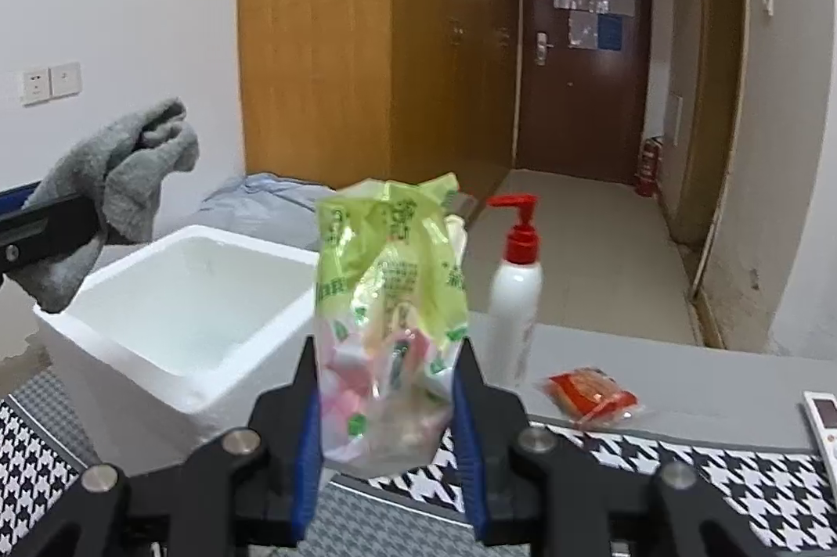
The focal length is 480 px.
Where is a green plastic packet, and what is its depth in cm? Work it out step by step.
Pixel: (392, 310)
Edge pixels: (314, 332), (467, 322)
Size in pixels = sqrt((467 - 314)^2 + (332 - 322)^2) = 153 px
True size ≈ 3.6 cm
Depth = focal length * true size / size in pixels = 480 * 3.6 / 153 = 11.3 cm
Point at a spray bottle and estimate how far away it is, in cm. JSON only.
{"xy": [518, 278], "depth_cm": 35.6}
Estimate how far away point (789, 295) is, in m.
0.982
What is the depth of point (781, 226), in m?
1.068
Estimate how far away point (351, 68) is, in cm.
142.0
